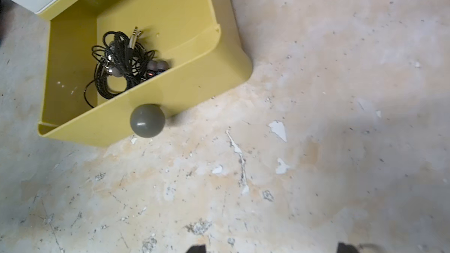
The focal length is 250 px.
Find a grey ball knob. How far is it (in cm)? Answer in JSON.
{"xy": [148, 117], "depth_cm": 21.5}
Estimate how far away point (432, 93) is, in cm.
17.4
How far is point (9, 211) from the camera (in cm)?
31.5
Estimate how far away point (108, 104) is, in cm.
21.0
